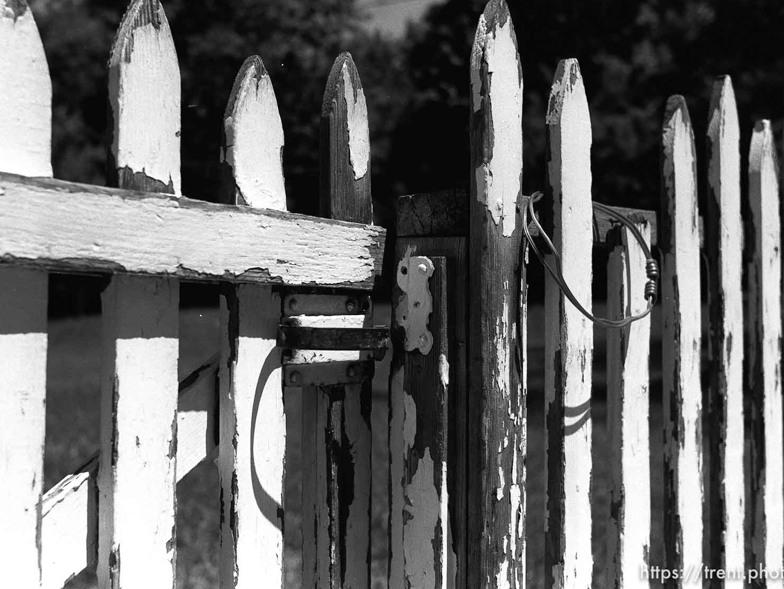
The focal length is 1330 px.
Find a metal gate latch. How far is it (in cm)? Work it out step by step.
Position in the image: (329, 339)
Endpoints: (277, 338), (388, 341)
Size in the image = √((388 − 277)² + (341 − 338)²) = 111 px
Physical size ≈ 14.2 cm
Distance from the camera = focal length × physical size / size in the image = 1330 × 14.2 / 111 = 170.1 cm
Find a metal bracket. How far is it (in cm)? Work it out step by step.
Position in the image: (415, 302)
Endpoints: (413, 257), (417, 350)
Size in the image = √((417 − 413)² + (350 − 257)²) = 93 px
Physical size ≈ 12.3 cm
Distance from the camera = focal length × physical size / size in the image = 1330 × 12.3 / 93 = 175.9 cm
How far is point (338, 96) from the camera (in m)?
1.71
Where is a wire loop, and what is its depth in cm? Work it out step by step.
Position in the image: (564, 283)
Endpoints: (520, 216), (654, 303)
Size in the image = √((654 − 520)² + (303 − 216)²) = 160 px
Physical size ≈ 22.9 cm
Distance from the camera = focal length × physical size / size in the image = 1330 × 22.9 / 160 = 190.4 cm
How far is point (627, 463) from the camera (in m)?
1.94
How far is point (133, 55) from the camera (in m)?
1.51
